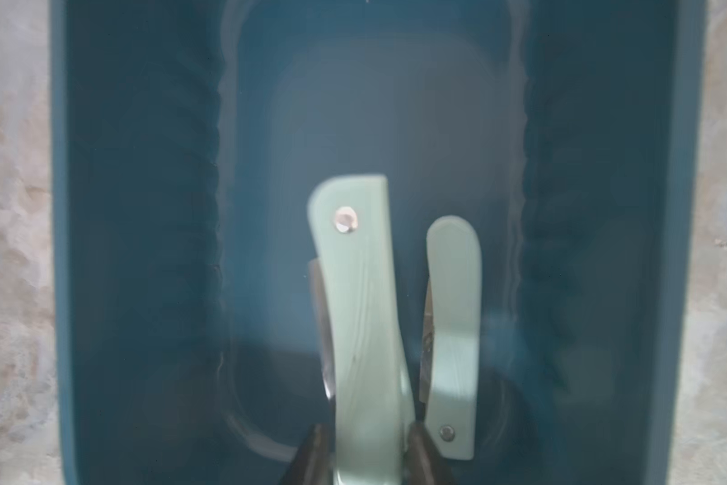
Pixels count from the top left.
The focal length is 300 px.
the blue box near (133, 210) alignment move from the tool axis:
left by 8.6 centimetres and up by 5.3 centimetres
depth of the blue box near (133, 210):
11.1 centimetres
